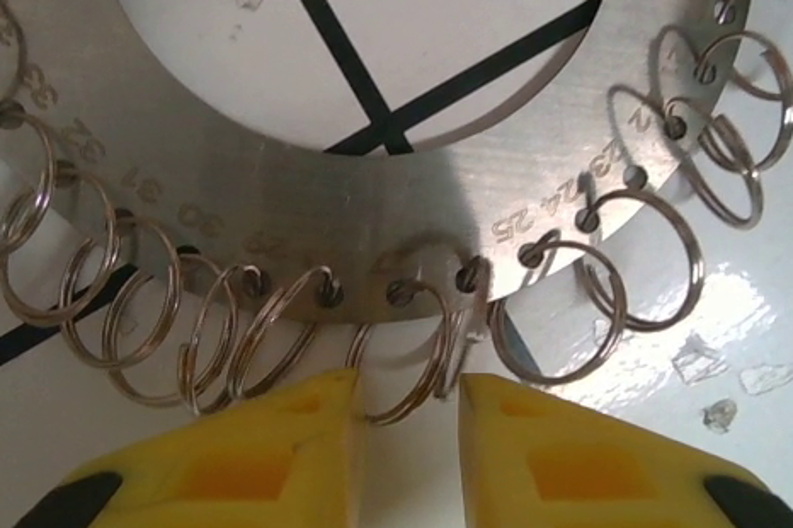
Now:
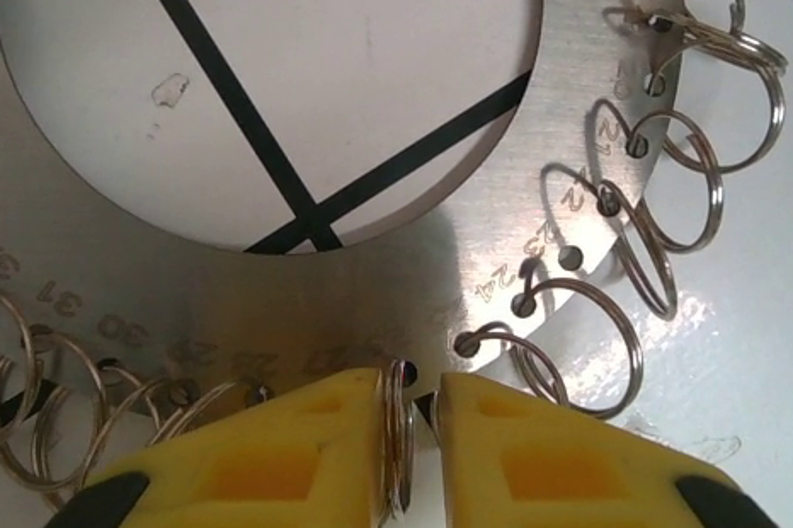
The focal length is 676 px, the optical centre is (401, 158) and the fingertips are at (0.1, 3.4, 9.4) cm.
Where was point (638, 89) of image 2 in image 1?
[709, 16]
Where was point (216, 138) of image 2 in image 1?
[296, 43]
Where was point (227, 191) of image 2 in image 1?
[305, 94]
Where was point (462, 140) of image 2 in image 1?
[534, 56]
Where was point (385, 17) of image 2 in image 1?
out of view
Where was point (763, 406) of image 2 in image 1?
out of view
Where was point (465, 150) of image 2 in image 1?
[538, 66]
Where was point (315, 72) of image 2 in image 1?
out of view
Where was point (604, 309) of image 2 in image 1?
[672, 223]
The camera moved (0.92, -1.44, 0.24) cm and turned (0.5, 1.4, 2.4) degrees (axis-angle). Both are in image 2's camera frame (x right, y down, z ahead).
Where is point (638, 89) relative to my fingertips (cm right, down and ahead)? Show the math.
In image 1: (709, 16)
Lens distortion: small
Without the rotation = (709, 16) rotated by (-0.5, -1.4, -2.4) degrees = (683, 11)
Parallax in y = 11 − 89 = -78 px
Pixels from centre = 11 − 158 = -147 px
Depth = (focal length × move down − pixels from centre × move ahead) / parallax = (676 × (-1.44) − (-147) × 0.24) / (-78) = (-973.44 − (-35.28)) / (-78) = -938.16 / (-78) = 12.0 cm
Right of the camera = (x − centre x) × depth / focal length = (638 − 401) × 12.0 / 676 = 4.2 cm
Down from the camera = (y − centre y) × depth / focal length = (89 − 158) × 12.0 / 676 = -1.2 cm
Offset = (right, down, depth) − fingertips = (4.2, -1.2, 12.0) − (0.1, 3.4, 9.4) = (4.1, -4.6, 2.6) cm
Is that point where the fingertips would close? no
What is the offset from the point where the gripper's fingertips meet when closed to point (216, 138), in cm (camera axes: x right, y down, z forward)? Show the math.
In image 1: (296, 43)
Lens distortion: small
Without the rotation = (296, 43) rotated by (-0.5, -1.4, -2.4) degrees = (275, 53)
Parallax in y = 53 − 138 = -85 px
Pixels from centre = 53 − 158 = -105 px
Depth = (focal length × move down − pixels from centre × move ahead) / parallax = (676 × (-1.44) − (-105) × 0.24) / (-85) = (-973.44 − (-25.2)) / (-85) = -948.24 / (-85) = 11.2 cm
Right of the camera = (x − centre x) × depth / focal length = (216 − 401) × 11.2 / 676 = -3.1 cm
Down from the camera = (y − centre y) × depth / focal length = (138 − 158) × 11.2 / 676 = -0.3 cm
Offset = (right, down, depth) − fingertips = (-3.1, -0.3, 11.2) − (0.1, 3.4, 9.4) = (-3.2, -3.7, 1.8) cm
Is that point where the fingertips would close? no
